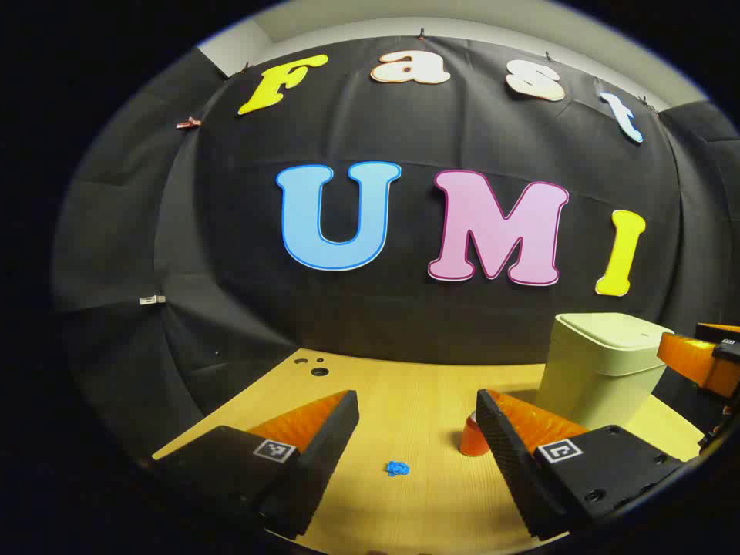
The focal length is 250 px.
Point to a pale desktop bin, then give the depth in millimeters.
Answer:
[603,371], 191 millimeters

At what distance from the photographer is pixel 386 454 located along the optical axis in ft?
1.14

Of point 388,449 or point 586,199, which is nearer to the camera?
point 388,449

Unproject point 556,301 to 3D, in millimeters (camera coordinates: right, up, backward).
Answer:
(488, -69, -515)

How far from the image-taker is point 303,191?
626 millimetres

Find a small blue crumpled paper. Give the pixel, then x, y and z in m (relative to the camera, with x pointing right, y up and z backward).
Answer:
(397, 468), at (0.026, -0.368, -0.299)

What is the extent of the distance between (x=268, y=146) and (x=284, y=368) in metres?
0.77

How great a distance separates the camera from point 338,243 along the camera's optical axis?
62.6cm

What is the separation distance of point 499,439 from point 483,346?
0.60 metres

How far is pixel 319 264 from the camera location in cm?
63.8

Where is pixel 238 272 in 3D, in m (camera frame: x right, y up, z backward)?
(-0.416, 0.020, -0.699)

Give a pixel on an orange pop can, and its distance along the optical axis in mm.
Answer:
(472, 438), 307 mm

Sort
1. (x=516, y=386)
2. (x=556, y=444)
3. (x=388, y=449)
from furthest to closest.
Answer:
(x=516, y=386) → (x=388, y=449) → (x=556, y=444)

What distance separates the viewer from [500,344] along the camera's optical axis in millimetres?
607

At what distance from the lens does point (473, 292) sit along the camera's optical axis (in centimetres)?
59.1

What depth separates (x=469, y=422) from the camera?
321 mm

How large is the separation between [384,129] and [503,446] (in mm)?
745

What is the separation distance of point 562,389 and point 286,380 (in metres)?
0.66

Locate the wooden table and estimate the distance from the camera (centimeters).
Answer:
(397, 385), 59.9 centimeters

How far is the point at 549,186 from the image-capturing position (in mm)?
477

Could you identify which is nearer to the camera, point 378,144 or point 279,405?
point 279,405
